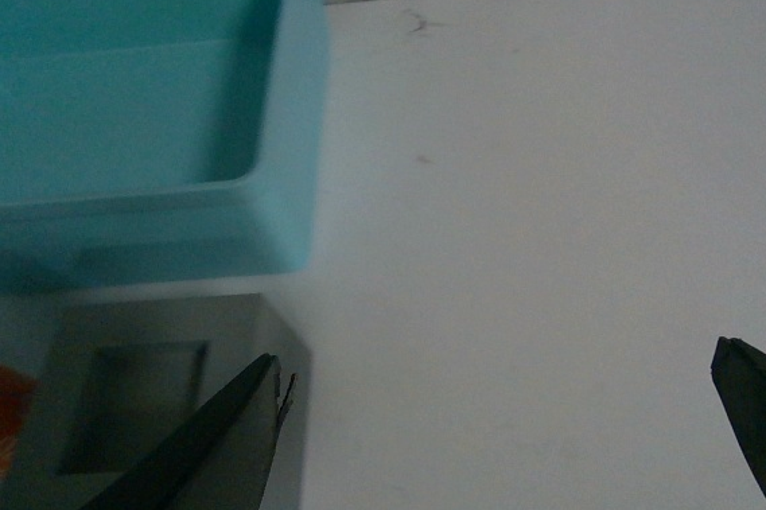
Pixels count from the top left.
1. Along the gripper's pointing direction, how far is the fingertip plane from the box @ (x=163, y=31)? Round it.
About 0.38 m, forward only.
